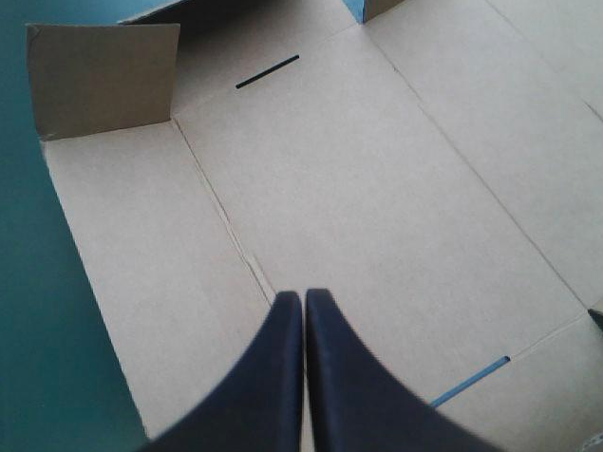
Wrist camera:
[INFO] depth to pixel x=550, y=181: 0.34 m
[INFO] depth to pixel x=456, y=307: 0.32 m
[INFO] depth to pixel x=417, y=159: 0.36 m
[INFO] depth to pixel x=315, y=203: 0.35 m
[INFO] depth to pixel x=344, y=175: 0.36 m
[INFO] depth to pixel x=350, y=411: 0.07 m
